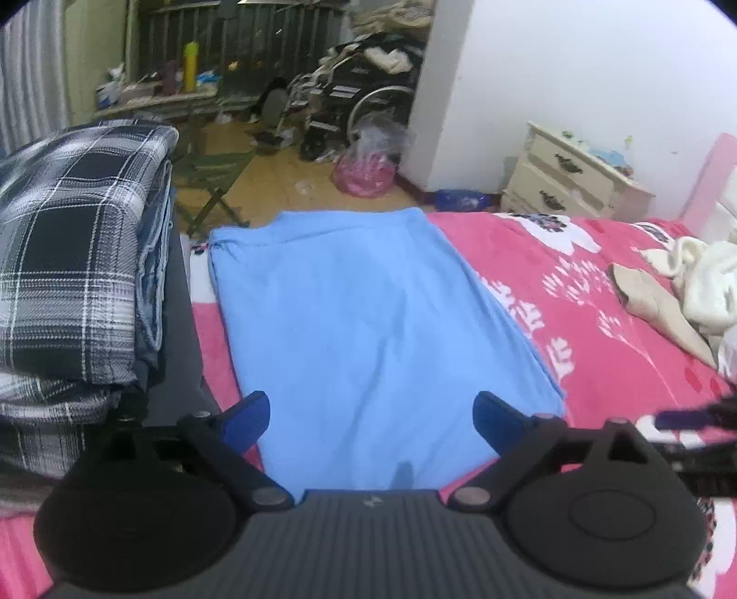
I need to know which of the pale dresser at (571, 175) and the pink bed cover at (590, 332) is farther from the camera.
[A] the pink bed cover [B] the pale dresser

B

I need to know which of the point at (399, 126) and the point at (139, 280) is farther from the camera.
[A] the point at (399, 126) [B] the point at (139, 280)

A

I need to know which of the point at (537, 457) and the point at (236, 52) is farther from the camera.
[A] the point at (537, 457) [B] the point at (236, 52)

B

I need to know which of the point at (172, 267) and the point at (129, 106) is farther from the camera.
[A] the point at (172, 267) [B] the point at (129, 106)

B

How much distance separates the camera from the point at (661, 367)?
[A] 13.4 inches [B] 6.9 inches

A

